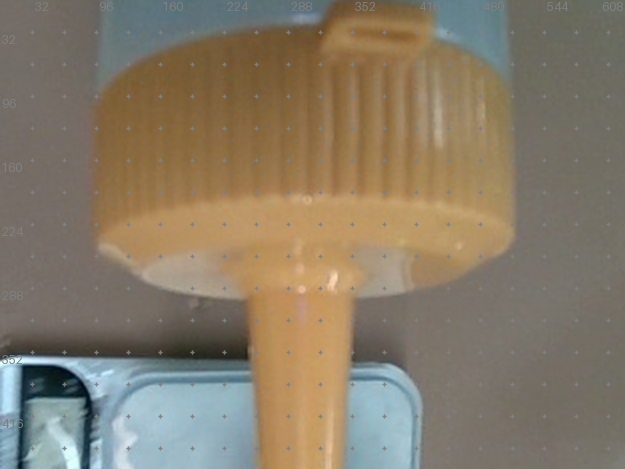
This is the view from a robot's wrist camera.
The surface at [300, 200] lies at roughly 77 mm from the camera.
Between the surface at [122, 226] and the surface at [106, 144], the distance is 31 mm.
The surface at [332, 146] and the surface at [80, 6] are 294 mm apart.
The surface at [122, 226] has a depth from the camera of 247 mm.
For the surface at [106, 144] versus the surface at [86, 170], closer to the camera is the surface at [106, 144].
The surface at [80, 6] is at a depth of 336 mm.
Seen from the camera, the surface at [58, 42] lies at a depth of 332 mm.
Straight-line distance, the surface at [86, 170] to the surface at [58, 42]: 56 mm.
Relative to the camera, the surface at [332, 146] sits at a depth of 77 mm.
